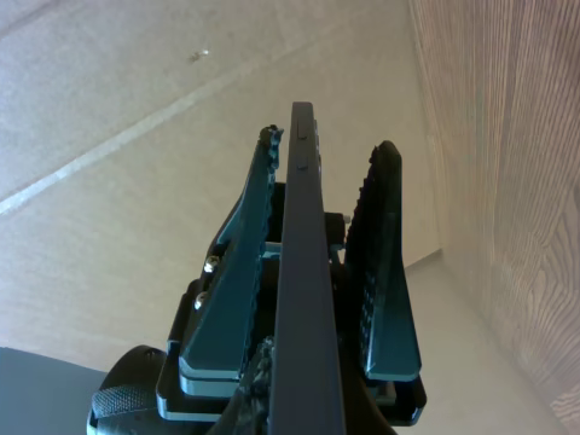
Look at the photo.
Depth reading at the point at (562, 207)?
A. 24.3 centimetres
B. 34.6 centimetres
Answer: B
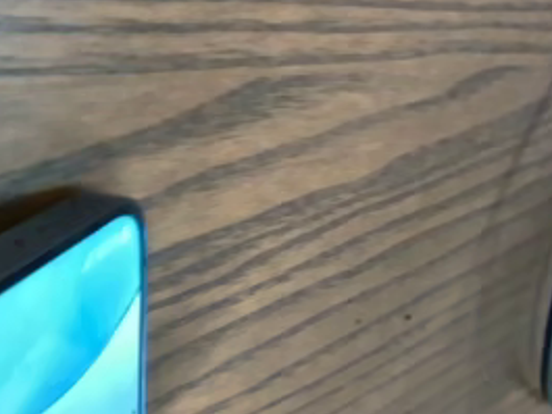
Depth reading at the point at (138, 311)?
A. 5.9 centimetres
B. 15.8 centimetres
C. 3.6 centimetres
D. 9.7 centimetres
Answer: D
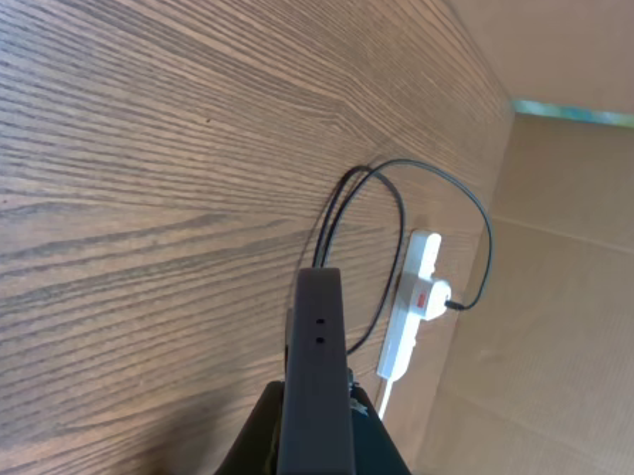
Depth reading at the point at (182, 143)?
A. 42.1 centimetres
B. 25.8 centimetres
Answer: B
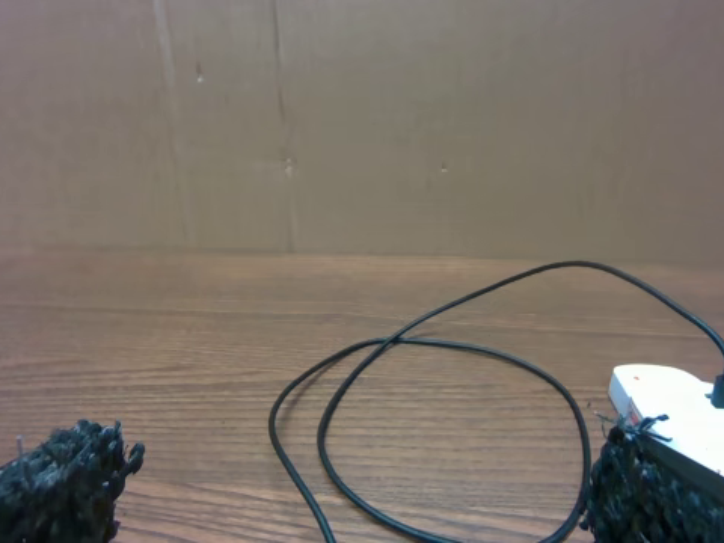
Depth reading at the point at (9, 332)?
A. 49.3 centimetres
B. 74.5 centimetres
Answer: A
